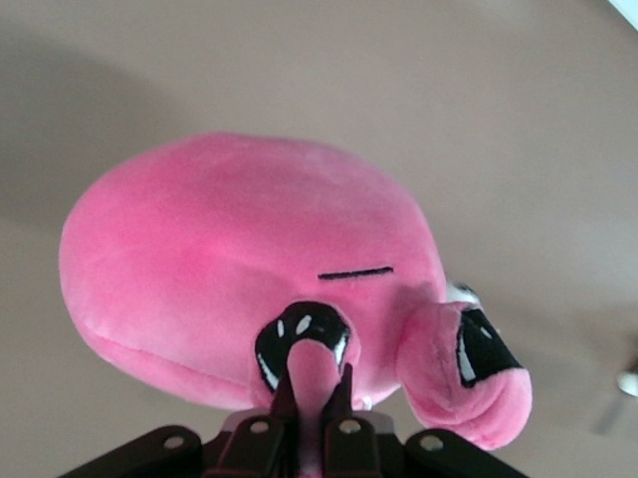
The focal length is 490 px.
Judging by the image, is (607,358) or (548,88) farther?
(607,358)

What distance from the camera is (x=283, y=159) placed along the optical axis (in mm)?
203

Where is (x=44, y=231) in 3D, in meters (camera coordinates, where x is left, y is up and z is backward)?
(0.258, 0.007, -0.472)

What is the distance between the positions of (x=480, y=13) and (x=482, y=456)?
552 mm

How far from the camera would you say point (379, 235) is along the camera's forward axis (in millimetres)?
186

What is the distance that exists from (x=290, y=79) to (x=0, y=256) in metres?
0.323

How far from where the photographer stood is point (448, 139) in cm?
58.4

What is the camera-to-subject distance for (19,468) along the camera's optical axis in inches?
21.69

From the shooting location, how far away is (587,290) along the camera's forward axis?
775 millimetres

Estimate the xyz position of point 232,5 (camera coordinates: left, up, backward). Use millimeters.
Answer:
(80, 219, -452)

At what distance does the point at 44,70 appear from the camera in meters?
0.425

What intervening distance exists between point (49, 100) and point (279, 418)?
0.417 meters

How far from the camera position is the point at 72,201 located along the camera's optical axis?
1.542 ft

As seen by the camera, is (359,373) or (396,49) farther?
(396,49)

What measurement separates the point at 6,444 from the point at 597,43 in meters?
0.847

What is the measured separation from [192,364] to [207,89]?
14.08 inches

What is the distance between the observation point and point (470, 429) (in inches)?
6.14

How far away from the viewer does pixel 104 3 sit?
0.420m

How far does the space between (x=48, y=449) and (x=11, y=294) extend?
0.633 feet

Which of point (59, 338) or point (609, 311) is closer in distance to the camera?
point (59, 338)

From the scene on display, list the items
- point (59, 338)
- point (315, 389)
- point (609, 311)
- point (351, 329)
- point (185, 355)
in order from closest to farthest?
1. point (315, 389)
2. point (351, 329)
3. point (185, 355)
4. point (59, 338)
5. point (609, 311)

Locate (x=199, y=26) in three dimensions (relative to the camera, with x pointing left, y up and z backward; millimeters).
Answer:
(111, 197, -450)

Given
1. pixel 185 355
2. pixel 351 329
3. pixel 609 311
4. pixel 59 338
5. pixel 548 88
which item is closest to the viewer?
pixel 351 329
